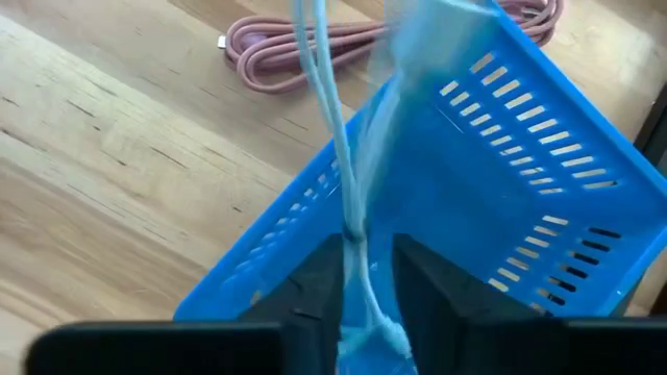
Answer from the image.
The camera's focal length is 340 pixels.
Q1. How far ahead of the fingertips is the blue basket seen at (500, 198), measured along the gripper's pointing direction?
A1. about 6.2 cm

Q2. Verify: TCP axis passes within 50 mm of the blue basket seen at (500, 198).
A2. no

